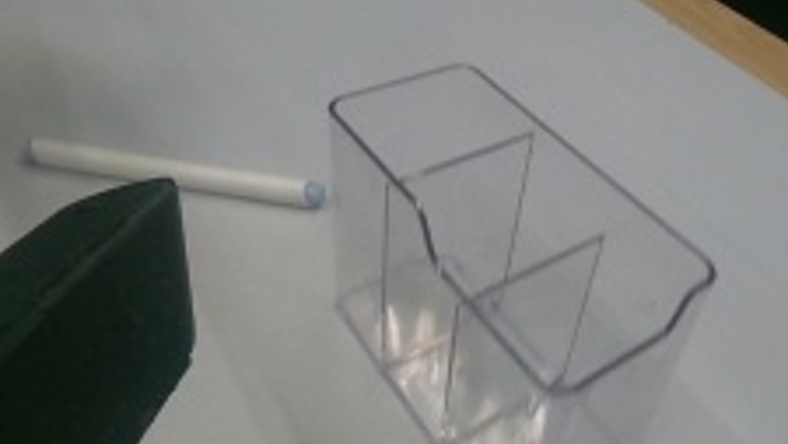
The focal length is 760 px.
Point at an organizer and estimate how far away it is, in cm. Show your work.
Pixel: (523, 288)
Edges: (375, 89), (637, 443)
Size in the image = √((637 − 375)² + (443 − 89)²) = 440 px
True size ≈ 14.9 cm
Depth = focal length × true size ÷ size in the image = 760 × 14.9 ÷ 440 = 25.7 cm
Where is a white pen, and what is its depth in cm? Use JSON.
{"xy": [64, 155], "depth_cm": 36.7}
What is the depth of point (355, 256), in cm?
27.8
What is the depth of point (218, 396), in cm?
28.1
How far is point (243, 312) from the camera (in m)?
0.314
